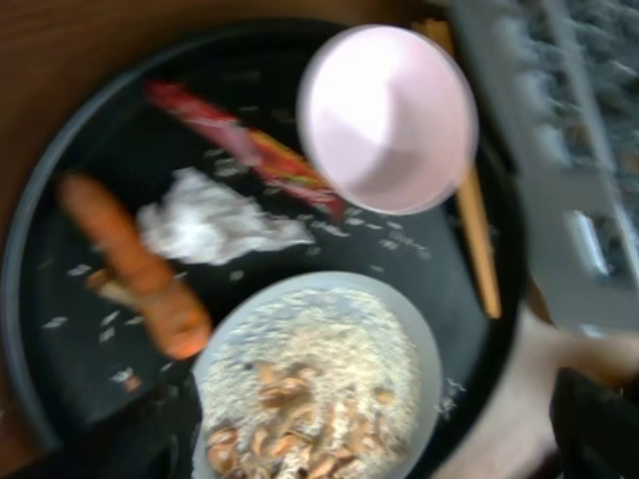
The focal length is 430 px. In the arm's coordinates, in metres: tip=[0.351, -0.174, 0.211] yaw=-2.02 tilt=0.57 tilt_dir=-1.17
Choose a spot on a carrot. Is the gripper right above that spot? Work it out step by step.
Carrot: pixel (172, 310)
Spot straight below the gripper: (253, 276)
Offset right in the image ~ -0.049 m
Offset up in the image ~ -0.015 m
Image right, in the arm's axes = (cos(yaw), sin(yaw)) = (cos(-2.02), sin(-2.02)) = (-0.434, -0.901)
Image up, in the arm's axes = (-sin(yaw), cos(yaw)) = (0.901, -0.434)
Move = offset right * image right + offset up * image up = -0.049 * (-0.434, -0.901) + (-0.015) * (0.901, -0.434) = (0.008, 0.051) m
Target = tip + move = (0.351, -0.174) + (0.008, 0.051) = (0.359, -0.123) m
Distance to move = sqrt(0.008**2 + 0.051**2) = 0.052 m
Lined up (within 0.02 m)? 0.052 >= 0.02, so no
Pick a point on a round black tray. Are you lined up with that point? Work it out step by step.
Round black tray: pixel (121, 141)
Spot straight below the gripper: (253, 276)
Offset right in the image ~ -0.077 m
Offset up in the image ~ 0.085 m
Image right, in the arm's axes = (cos(yaw), sin(yaw)) = (cos(-2.02), sin(-2.02)) = (-0.434, -0.901)
Image up, in the arm's axes = (-sin(yaw), cos(yaw)) = (0.901, -0.434)
Move = offset right * image right + offset up * image up = -0.077 * (-0.434, -0.901) + 0.085 * (0.901, -0.434) = (0.110, 0.032) m
Target = tip + move = (0.351, -0.174) + (0.110, 0.032) = (0.461, -0.142) m
Distance to move = sqrt(0.110**2 + 0.032**2) = 0.115 m
Lined up (within 0.02 m)? 0.115 >= 0.02, so no
